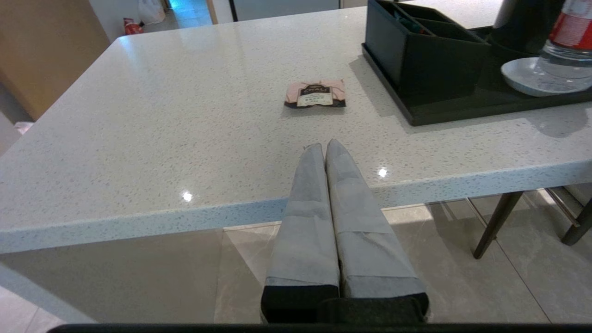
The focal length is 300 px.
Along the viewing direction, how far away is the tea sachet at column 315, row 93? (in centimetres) ~44.7 cm
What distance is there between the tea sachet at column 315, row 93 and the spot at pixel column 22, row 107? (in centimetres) ~207.3 cm
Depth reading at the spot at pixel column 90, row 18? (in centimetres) ~250.1 cm
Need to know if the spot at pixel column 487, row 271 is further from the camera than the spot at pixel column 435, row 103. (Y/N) Y
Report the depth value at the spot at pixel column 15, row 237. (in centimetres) ~32.7 cm
